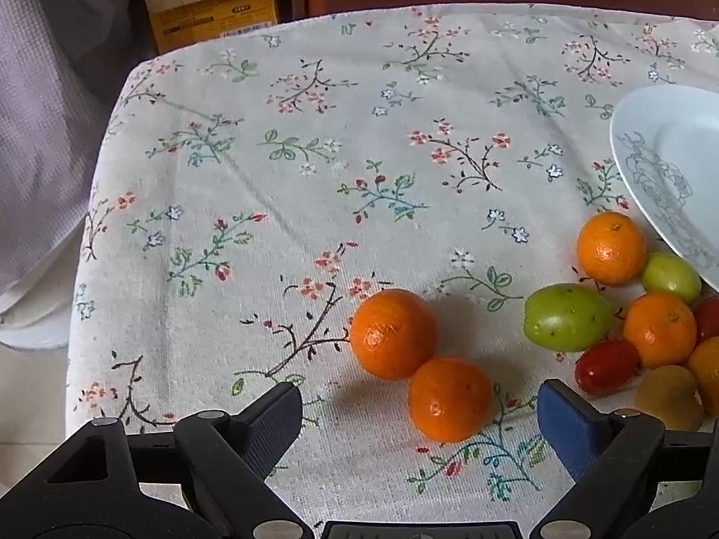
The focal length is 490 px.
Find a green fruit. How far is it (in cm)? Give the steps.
Position in the image: (566, 317)
Edges: (568, 283), (568, 352)
Span in the image = 352 - 283 = 69 px
Physical span ≈ 2.7 cm
Distance = focal length · physical span / span in the image = 490 · 2.7 / 69 = 19.2 cm
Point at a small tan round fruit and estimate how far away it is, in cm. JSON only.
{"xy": [664, 397], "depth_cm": 16.1}
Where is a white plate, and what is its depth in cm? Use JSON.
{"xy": [704, 166], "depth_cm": 26.8}
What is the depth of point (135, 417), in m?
0.158
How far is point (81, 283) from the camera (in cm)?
19.1
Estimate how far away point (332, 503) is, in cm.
15.2
